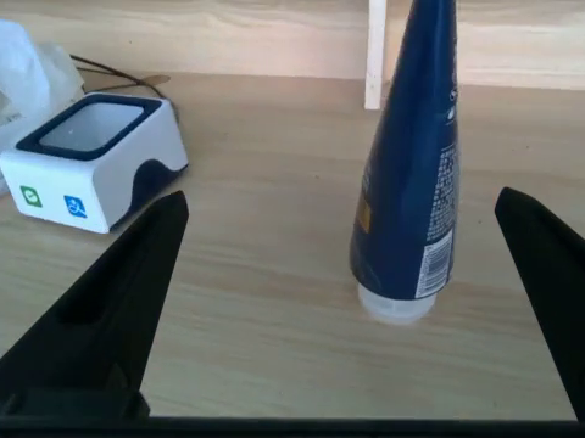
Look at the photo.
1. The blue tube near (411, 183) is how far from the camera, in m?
0.155m
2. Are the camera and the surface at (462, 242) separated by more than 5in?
Yes
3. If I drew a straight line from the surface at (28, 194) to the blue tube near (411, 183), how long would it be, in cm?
30.4cm
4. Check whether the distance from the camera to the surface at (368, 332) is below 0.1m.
No
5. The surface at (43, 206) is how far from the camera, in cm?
32.4cm
